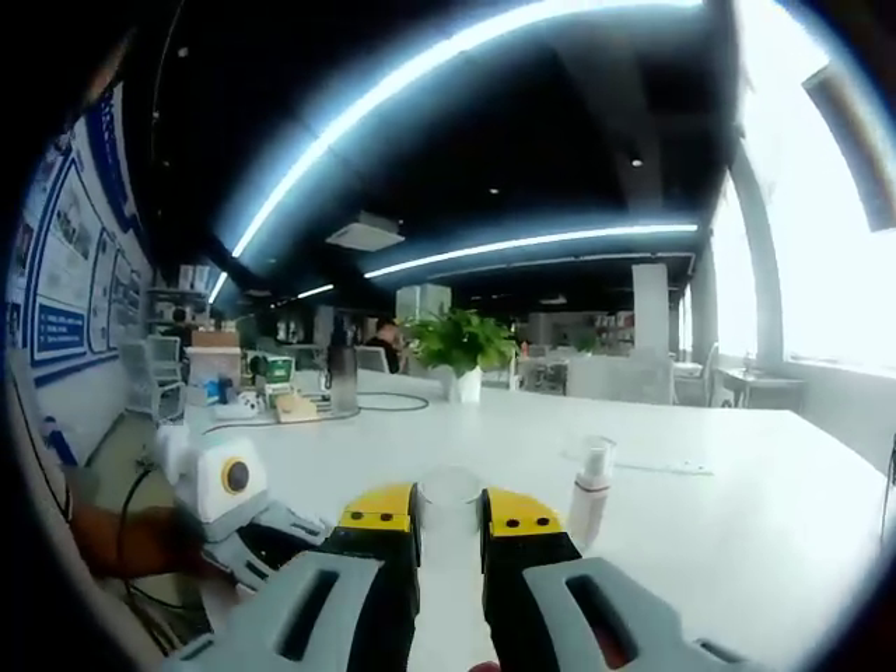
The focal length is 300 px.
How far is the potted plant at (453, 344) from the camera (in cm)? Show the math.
Physical size ≈ 26.9 cm
Endpoints: (420, 319), (482, 367)
Apparent size = sqrt((482 - 420)^2 + (367 - 319)^2) = 78 px
Depth = focal length * physical size / apparent size = 300 * 26.9 / 78 = 103.5 cm
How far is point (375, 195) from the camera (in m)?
3.06
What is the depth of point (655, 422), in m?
0.70
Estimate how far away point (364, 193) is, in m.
3.01
